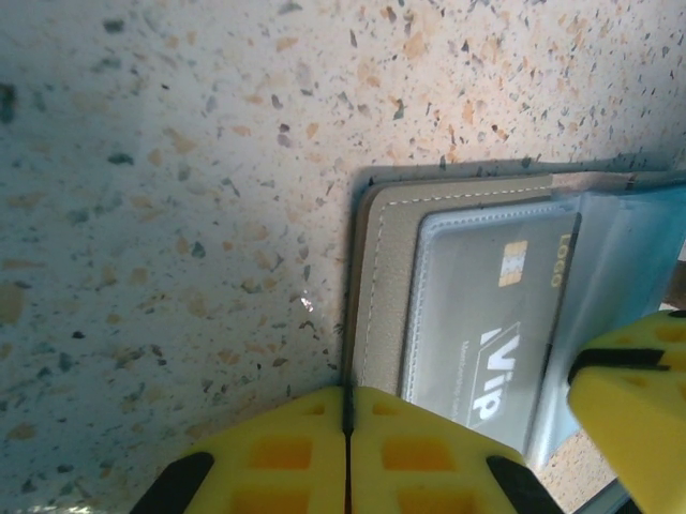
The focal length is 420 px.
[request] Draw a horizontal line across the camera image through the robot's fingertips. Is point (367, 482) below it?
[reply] Yep
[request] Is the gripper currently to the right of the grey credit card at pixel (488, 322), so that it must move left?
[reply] Nope
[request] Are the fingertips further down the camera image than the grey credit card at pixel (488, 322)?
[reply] Yep
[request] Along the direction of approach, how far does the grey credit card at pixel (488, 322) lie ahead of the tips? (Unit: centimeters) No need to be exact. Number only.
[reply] 2
